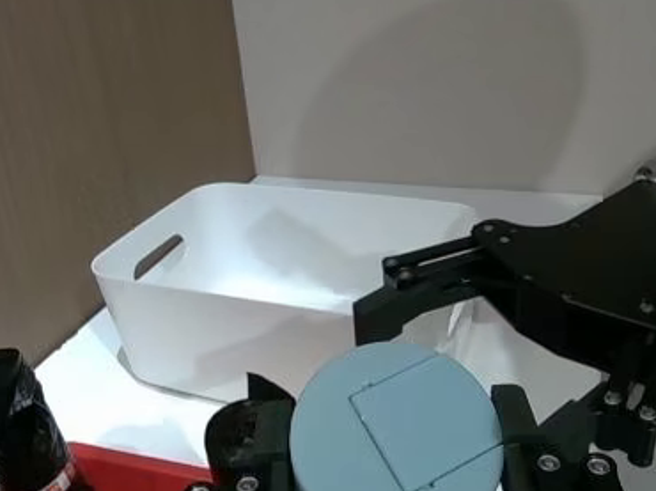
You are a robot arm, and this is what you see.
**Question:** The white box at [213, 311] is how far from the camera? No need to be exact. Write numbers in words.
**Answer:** Fifty-three centimetres.

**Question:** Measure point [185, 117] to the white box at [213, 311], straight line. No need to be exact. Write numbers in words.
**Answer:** Thirty-nine centimetres.

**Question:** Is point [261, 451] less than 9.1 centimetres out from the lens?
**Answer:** Nope.

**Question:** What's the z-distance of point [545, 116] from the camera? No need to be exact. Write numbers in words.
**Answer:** Eighty-four centimetres.

